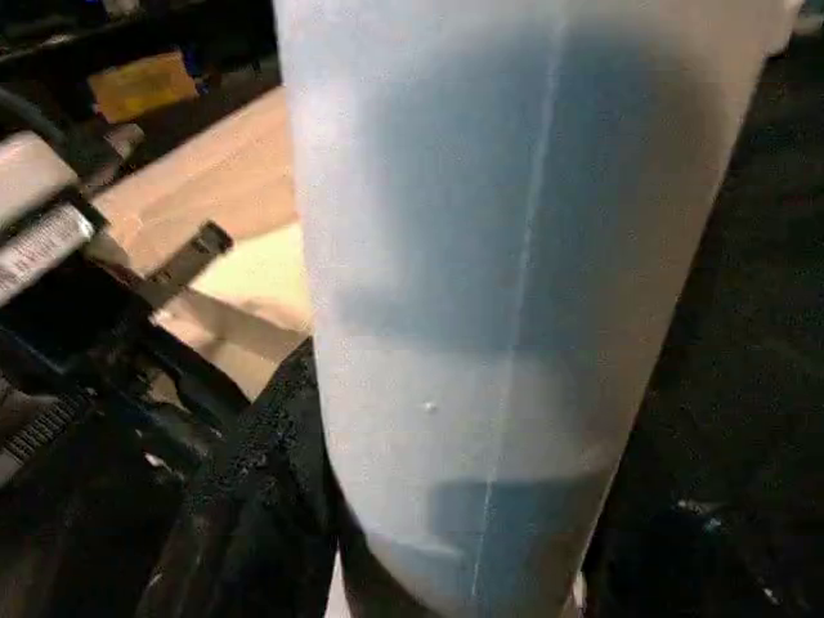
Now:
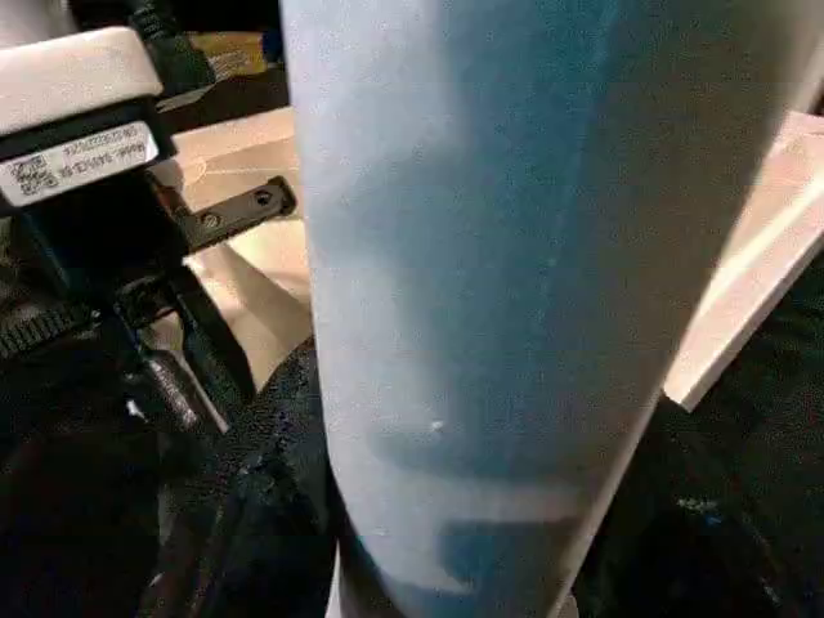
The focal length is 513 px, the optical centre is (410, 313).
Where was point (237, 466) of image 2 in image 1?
on the gripper
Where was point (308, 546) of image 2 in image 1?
on the gripper
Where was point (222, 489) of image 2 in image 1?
on the gripper
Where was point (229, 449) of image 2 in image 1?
on the gripper
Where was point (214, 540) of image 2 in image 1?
on the gripper
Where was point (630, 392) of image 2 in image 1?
on the gripper
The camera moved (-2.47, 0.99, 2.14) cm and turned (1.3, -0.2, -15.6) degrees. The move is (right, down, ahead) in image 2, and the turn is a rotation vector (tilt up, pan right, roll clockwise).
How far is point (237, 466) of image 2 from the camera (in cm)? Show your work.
Same point in image 1: it moves with the camera, so can't triangulate
Depth ≈ 6.7 cm
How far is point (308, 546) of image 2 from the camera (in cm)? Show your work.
Same point in image 1: it moves with the camera, so can't triangulate
Depth ≈ 7.0 cm
